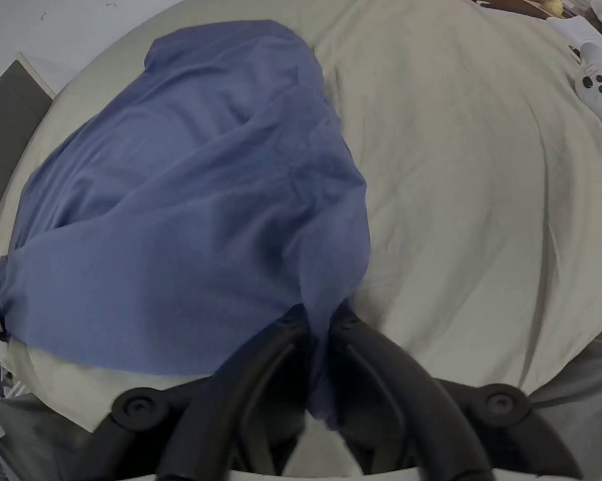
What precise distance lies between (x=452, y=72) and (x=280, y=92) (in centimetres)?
15.4

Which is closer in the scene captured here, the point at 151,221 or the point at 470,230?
the point at 470,230

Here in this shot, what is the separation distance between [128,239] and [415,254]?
0.652ft

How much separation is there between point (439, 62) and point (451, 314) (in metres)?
0.212

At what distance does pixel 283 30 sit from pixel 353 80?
121 millimetres

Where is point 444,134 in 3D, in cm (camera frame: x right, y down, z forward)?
(9.7, -7.0, 13.5)

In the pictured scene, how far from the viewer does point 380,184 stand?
135mm

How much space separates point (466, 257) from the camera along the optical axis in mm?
112

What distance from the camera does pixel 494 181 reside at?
4.65 inches

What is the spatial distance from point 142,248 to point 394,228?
17.1cm

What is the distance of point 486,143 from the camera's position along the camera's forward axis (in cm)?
12.6

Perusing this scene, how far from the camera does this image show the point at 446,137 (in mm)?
134

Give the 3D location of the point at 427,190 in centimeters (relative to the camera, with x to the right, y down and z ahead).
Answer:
(7.4, -2.8, 12.8)

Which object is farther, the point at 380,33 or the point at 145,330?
the point at 380,33

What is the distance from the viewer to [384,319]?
115 millimetres

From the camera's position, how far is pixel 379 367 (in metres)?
0.065

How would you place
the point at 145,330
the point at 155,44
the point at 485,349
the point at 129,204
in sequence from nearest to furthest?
the point at 485,349 < the point at 145,330 < the point at 129,204 < the point at 155,44

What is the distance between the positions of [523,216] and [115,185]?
1.049 ft

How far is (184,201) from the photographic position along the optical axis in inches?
6.34

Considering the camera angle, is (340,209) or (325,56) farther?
(325,56)

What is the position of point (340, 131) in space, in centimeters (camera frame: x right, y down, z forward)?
(2.6, -7.3, 15.1)

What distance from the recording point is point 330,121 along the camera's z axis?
0.495 feet

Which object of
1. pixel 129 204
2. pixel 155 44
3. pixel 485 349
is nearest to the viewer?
pixel 485 349
